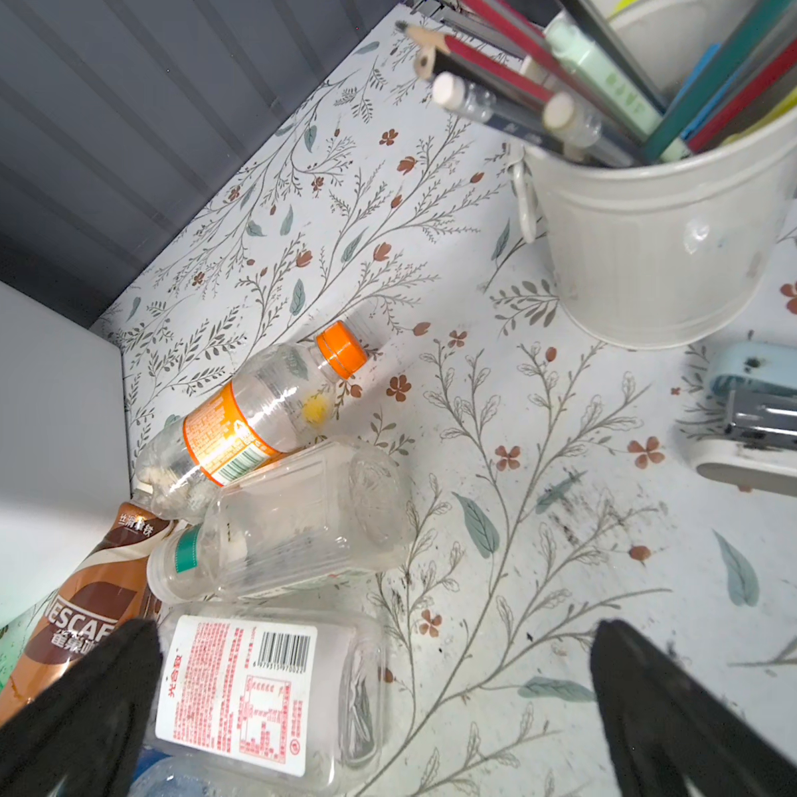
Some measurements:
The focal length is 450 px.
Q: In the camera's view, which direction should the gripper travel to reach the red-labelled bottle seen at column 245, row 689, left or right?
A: left
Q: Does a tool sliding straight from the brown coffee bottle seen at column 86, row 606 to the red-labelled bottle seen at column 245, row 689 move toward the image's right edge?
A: yes
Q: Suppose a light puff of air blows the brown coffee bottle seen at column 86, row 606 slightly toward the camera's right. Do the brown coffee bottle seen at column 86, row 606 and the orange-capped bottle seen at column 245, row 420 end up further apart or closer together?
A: closer together
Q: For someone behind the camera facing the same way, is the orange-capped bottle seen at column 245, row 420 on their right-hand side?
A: no
